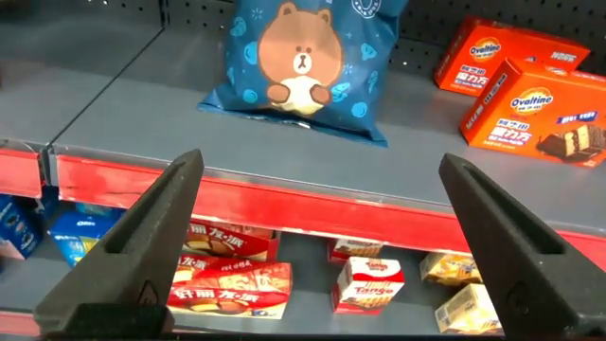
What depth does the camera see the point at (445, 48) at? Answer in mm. Close to 494 mm.
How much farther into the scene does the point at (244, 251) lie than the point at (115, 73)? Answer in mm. 259 mm, approximately.
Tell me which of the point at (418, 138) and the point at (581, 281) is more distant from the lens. The point at (418, 138) is further.
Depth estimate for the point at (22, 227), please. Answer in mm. Roughly 557 mm from the viewpoint.
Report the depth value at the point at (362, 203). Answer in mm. I'd estimate 292 mm.
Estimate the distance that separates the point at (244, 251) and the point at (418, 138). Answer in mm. About 405 mm, straight-line.
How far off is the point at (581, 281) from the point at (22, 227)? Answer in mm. I'd say 752 mm.
